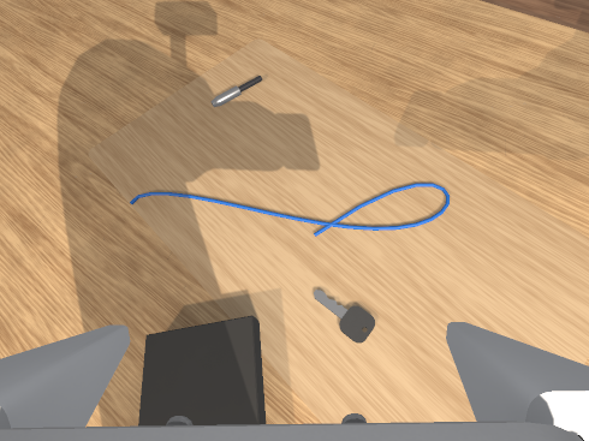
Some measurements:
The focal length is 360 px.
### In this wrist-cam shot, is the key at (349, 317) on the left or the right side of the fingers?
Right.

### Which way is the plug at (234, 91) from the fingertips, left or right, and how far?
8.1 centimeters left.

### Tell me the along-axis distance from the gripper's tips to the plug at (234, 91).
31.3 centimeters.

